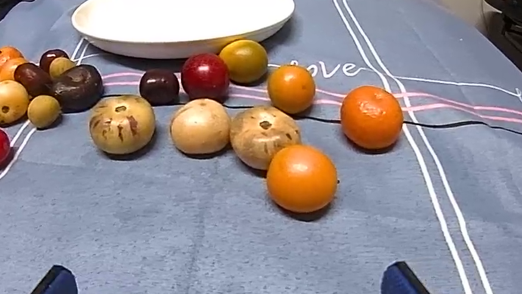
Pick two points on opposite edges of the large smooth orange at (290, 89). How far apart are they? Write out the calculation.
Physical size ≈ 3.5 cm
Edges: (267, 89), (315, 89)
Size in the image = 315 − 267 = 48 px
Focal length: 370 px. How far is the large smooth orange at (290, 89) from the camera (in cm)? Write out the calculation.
Distance = focal length × physical size ÷ size in the image = 370 × 3.5 ÷ 48 = 27.0 cm
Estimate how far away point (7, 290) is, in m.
0.159
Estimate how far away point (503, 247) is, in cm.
17.5
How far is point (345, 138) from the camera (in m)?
0.260
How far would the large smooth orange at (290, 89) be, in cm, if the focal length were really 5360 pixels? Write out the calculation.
Distance = focal length × physical size ÷ size in the image = 5360 × 3.5 ÷ 48 = 390.8 cm
